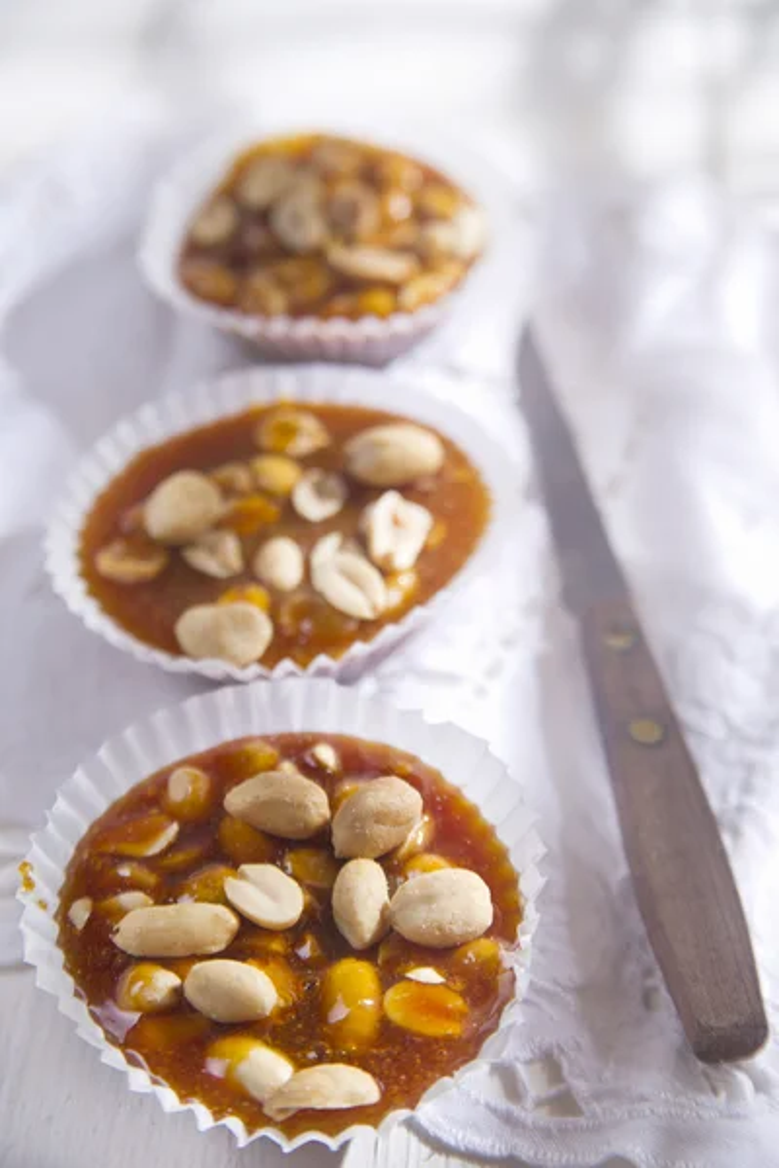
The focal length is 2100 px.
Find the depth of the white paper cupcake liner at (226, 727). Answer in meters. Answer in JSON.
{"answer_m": 0.306}

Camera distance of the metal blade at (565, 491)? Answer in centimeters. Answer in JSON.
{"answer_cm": 35.3}

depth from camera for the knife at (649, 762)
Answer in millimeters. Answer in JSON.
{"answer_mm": 304}

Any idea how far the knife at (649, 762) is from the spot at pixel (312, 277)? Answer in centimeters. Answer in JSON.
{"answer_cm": 13.0}

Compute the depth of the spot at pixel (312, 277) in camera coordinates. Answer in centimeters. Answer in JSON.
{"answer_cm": 39.1}

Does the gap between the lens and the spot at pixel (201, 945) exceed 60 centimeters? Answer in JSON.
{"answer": false}

